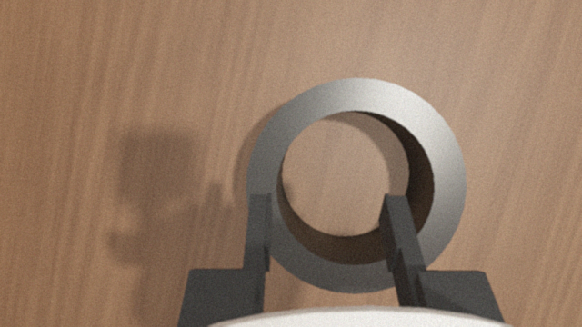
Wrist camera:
| distance camera to the spot at pixel <245, 127> | 23.5 centimetres |
| the spot at pixel <554, 133> range from camera | 22.8 centimetres |
| range to the spot at pixel <205, 153> | 23.8 centimetres |
| viewer distance to the spot at pixel <184, 76> | 23.3 centimetres |
